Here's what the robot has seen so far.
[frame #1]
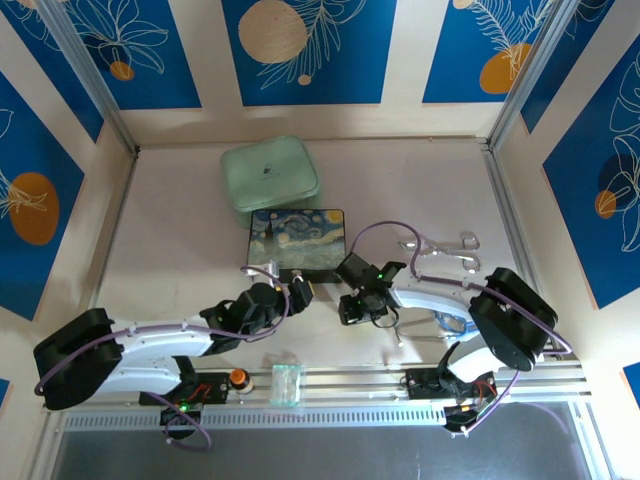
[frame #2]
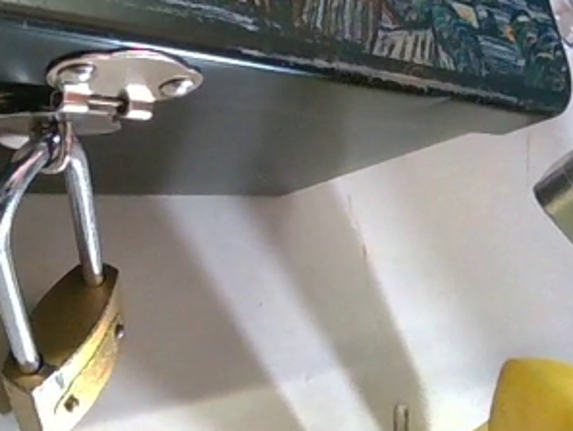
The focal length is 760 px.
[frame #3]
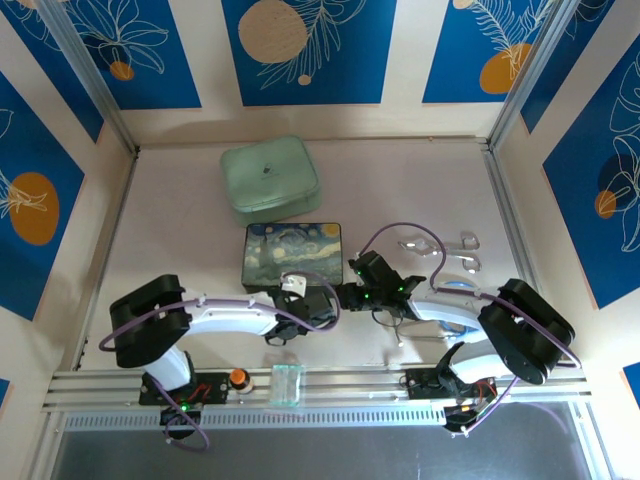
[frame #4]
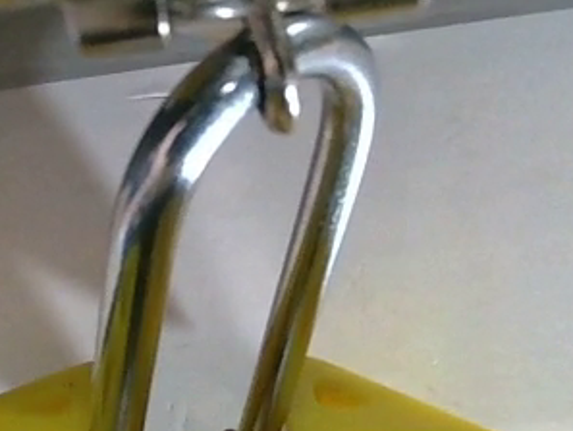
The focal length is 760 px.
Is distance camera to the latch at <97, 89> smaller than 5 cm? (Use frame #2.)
no

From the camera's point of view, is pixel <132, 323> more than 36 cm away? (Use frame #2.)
no

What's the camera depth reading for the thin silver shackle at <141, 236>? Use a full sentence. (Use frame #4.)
The depth at the thin silver shackle at <141, 236> is 5.7 cm.

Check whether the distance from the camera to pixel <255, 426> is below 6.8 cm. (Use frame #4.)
no

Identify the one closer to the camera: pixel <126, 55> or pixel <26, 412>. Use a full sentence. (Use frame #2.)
Of the two, pixel <126, 55> and pixel <26, 412>, the one nearest the camera is pixel <126, 55>.

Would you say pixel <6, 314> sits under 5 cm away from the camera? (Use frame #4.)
no

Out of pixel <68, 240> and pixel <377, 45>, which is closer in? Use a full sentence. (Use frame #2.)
Pixel <68, 240> and pixel <377, 45> differ in depth, and the closer of them is pixel <377, 45>.

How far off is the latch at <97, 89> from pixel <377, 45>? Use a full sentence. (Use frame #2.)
The distance of pixel <377, 45> from the latch at <97, 89> is about 5.0 cm.

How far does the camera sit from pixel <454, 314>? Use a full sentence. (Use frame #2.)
Pixel <454, 314> appears at a camera distance of 27.9 cm.

